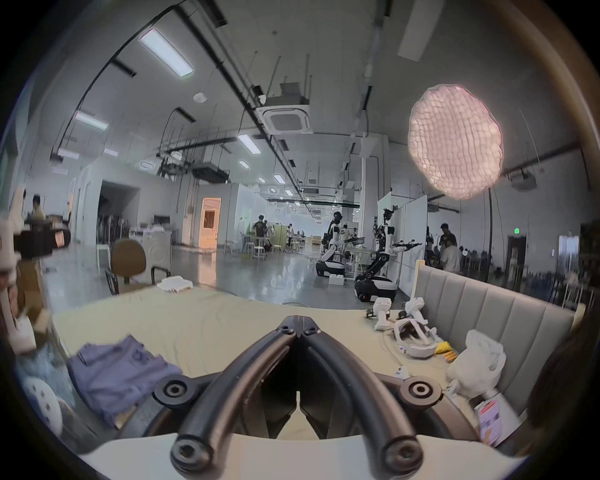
From the camera, how far is point column 424, row 271? [metres] Number only. 1.01
between point column 373, row 96 and point column 274, row 169 which is further from camera point column 274, row 169
Compare the depth of point column 341, row 89 and point column 405, row 292. Which is farther? point column 341, row 89
From the camera, how far is point column 173, row 188? [metres] Number only. 6.48
Along the viewing direction, how far away is point column 330, row 200? [metres] Number only. 7.86
